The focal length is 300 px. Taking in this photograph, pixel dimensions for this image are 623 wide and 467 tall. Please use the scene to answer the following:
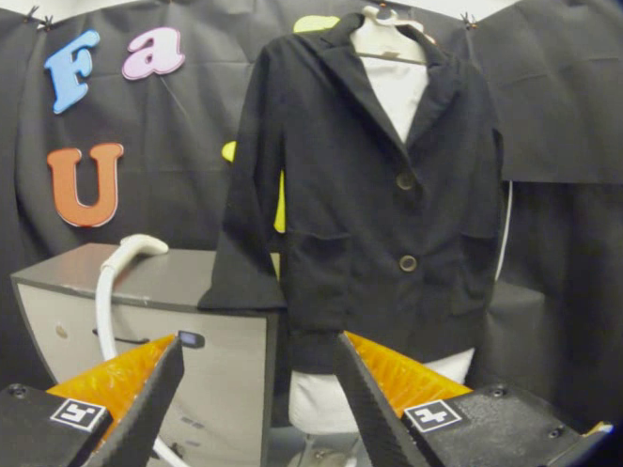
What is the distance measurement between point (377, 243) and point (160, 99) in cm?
76.0

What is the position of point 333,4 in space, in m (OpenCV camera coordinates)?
(0.122, -0.911, 0.755)

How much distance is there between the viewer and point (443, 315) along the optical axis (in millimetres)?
436

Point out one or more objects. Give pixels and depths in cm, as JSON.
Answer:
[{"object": "white mannequin torso", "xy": [394, 81], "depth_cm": 41.3}, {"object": "garment steamer", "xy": [137, 247], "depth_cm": 53.1}, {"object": "black jacket", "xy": [369, 198], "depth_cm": 40.4}, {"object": "grey cabinet", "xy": [220, 367], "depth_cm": 43.4}]

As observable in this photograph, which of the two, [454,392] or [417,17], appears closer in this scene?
[454,392]

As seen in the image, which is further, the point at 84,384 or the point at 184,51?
the point at 184,51

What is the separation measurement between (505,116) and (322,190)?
0.857 metres

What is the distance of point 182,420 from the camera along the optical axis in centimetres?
46.0

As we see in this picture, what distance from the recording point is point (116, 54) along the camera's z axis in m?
0.643

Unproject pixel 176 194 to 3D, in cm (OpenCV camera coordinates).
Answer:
(-37.4, -12.2, 77.9)

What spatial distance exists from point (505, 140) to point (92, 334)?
4.113ft

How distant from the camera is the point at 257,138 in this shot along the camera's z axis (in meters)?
0.446

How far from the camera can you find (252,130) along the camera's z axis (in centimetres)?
44.8

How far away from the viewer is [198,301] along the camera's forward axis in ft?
1.327

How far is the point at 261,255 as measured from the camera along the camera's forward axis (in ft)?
1.554

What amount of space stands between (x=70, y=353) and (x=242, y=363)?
35.0cm

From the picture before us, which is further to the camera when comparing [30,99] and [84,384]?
[30,99]

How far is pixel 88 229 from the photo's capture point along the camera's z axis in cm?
75.0
